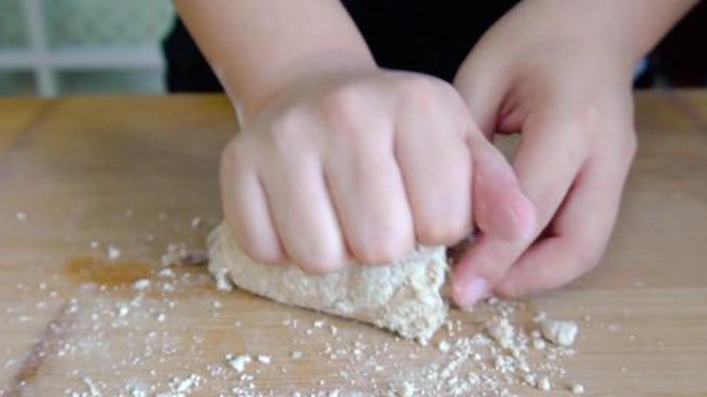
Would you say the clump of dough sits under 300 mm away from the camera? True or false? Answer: false
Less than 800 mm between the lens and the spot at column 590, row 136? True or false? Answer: true
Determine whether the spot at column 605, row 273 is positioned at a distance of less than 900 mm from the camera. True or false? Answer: true
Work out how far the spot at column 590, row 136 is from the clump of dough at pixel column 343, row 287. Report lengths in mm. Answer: 99 mm
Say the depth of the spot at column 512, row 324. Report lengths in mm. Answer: 448 mm
